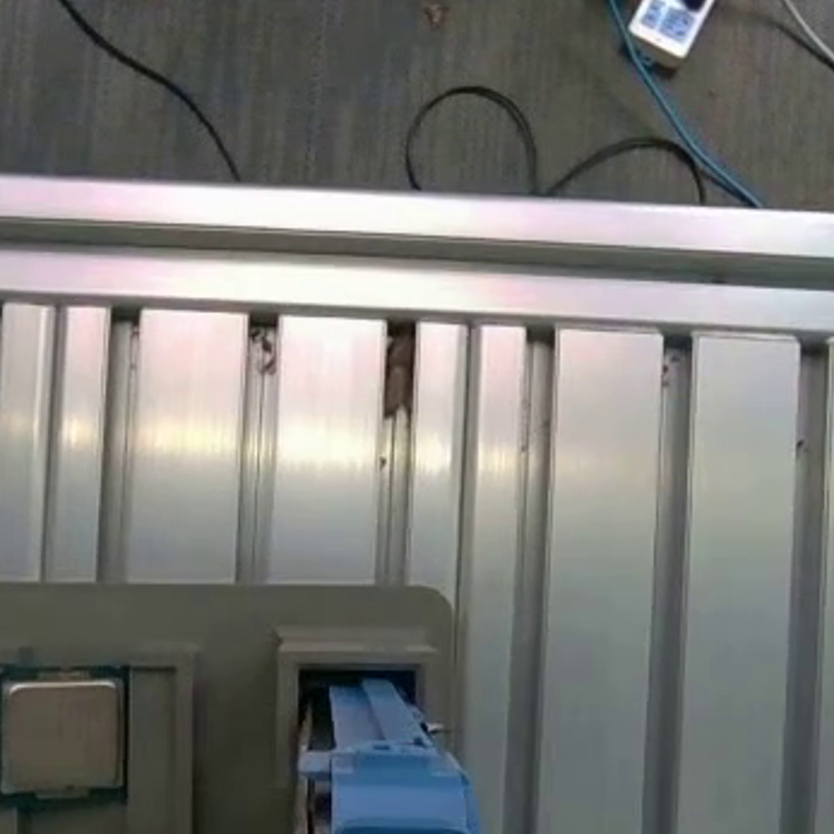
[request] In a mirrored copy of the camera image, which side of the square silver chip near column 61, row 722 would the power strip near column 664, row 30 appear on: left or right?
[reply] left
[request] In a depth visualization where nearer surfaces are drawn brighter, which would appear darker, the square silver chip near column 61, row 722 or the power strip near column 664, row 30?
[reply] the power strip
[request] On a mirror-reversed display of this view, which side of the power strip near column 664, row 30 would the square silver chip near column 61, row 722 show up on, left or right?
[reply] right
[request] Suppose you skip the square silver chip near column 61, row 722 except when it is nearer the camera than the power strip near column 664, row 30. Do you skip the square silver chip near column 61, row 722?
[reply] no
